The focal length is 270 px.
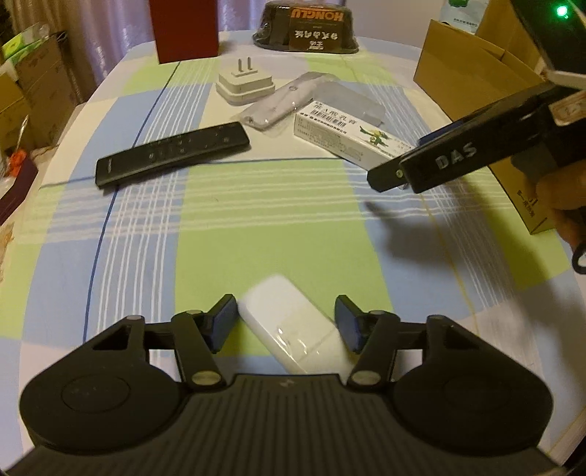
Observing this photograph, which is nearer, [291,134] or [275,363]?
[275,363]

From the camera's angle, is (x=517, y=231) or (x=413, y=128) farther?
(x=413, y=128)

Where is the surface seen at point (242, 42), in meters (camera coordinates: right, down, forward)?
(-0.085, -0.368, 0.427)

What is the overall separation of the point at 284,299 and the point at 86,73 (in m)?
1.713

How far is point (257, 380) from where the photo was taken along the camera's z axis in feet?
0.198

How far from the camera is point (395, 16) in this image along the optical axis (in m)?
0.662

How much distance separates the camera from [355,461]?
3.5cm

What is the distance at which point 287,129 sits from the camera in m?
0.273

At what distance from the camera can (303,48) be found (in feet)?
1.332

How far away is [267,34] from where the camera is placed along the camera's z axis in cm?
39.2

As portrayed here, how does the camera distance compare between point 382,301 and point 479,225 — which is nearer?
point 382,301

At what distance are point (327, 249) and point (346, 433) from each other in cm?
15.8

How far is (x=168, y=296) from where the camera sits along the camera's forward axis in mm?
168

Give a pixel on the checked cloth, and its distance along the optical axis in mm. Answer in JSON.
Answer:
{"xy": [256, 220], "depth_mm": 207}

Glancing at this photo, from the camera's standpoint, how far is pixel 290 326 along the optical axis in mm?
143

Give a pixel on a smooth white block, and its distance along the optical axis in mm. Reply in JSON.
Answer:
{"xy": [293, 330], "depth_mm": 141}

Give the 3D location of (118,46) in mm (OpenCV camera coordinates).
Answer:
(-878, -979, 968)

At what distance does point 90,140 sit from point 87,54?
54.25 inches

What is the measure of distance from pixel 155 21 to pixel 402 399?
1.653 feet
